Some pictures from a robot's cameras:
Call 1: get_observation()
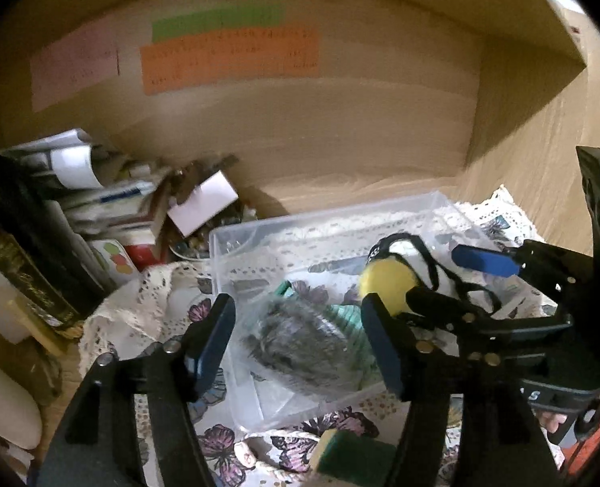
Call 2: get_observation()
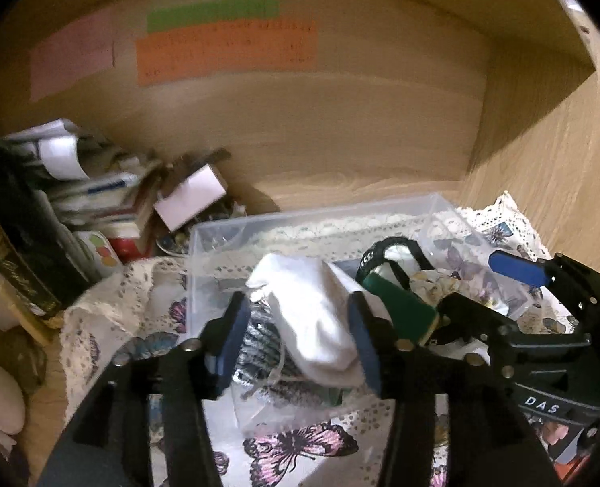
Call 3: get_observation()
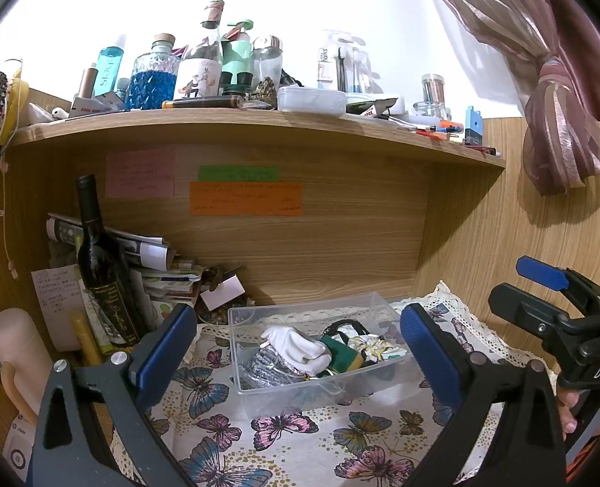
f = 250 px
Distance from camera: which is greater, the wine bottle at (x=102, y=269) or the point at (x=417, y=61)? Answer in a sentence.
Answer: Looking at the wine bottle at (x=102, y=269) and the point at (x=417, y=61), the one further back is the point at (x=417, y=61).
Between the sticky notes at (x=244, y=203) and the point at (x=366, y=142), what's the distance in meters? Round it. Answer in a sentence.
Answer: The sticky notes at (x=244, y=203) and the point at (x=366, y=142) are 0.24 m apart.
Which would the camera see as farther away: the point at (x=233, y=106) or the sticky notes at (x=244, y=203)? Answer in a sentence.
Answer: Between the point at (x=233, y=106) and the sticky notes at (x=244, y=203), the one lying at greater depth is the sticky notes at (x=244, y=203).
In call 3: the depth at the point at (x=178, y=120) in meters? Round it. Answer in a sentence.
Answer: Looking through the camera, the point at (x=178, y=120) is about 0.18 m away.
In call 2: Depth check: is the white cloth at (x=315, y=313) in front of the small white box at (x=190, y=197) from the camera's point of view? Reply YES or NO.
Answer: YES
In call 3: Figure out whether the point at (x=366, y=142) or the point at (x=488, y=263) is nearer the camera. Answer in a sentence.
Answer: Of the point at (x=488, y=263) and the point at (x=366, y=142), the one in front from the camera's view is the point at (x=366, y=142).
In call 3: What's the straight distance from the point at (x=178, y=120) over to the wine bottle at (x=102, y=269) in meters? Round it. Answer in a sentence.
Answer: The direct distance between the point at (x=178, y=120) and the wine bottle at (x=102, y=269) works out to 0.20 m.
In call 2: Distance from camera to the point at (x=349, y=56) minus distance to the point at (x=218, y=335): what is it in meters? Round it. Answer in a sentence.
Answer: The extra depth of the point at (x=349, y=56) over the point at (x=218, y=335) is 0.14 m.
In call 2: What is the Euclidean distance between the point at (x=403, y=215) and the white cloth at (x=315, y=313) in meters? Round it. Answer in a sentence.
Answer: distance from the point at (x=403, y=215) to the white cloth at (x=315, y=313) is roughly 0.18 m
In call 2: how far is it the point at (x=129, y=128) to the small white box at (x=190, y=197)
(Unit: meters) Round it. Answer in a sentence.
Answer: The point at (x=129, y=128) and the small white box at (x=190, y=197) are 0.13 m apart.
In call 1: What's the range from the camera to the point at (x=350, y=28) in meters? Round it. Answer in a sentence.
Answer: The distance from the camera to the point at (x=350, y=28) is 0.21 m.
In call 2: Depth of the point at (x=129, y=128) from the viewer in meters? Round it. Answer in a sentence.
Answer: The point at (x=129, y=128) is at a depth of 0.21 m.
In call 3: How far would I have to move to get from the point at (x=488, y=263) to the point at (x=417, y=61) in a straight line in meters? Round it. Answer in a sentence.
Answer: The point at (x=488, y=263) and the point at (x=417, y=61) are 0.51 m apart.
